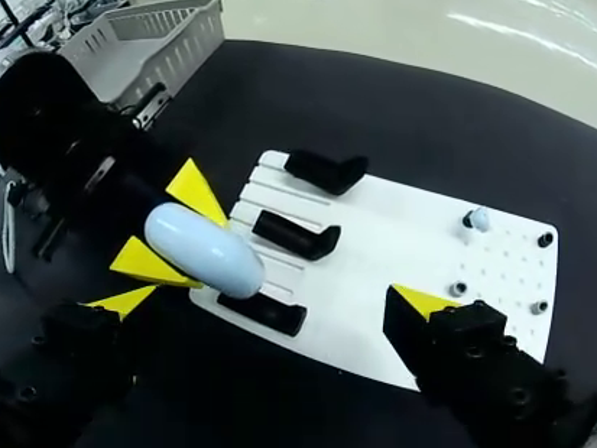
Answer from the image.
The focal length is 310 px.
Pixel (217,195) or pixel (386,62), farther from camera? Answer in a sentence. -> I'd go with pixel (386,62).
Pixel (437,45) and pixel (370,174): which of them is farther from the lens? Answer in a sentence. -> Pixel (437,45) is deeper.
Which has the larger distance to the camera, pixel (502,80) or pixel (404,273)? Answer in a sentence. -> Pixel (502,80) is the farther one.
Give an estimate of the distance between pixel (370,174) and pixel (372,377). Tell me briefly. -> About 173 mm apart.
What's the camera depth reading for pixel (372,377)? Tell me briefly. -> Estimated at 195 mm.
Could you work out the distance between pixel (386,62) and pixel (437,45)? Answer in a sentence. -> I get 1619 mm.
